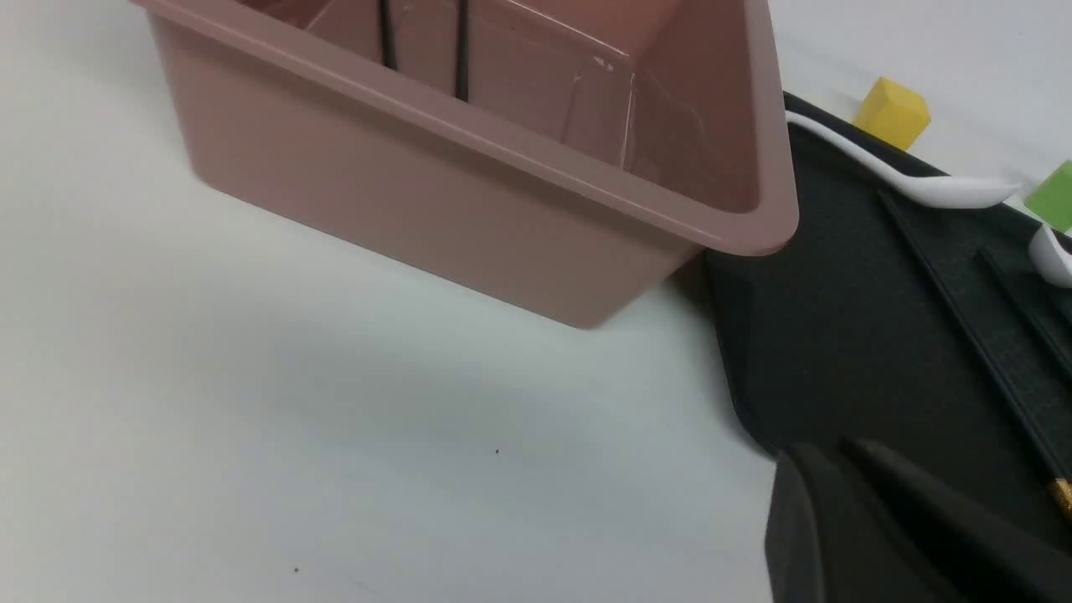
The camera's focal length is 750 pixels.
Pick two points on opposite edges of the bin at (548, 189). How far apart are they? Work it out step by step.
True span ≈ 20.8 cm
Edge pixels: (192, 163), (791, 163)
Span in pixels = 791 - 192 = 599 px
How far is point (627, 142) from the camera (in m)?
0.409
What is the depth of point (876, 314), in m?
0.388
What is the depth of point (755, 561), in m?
0.261
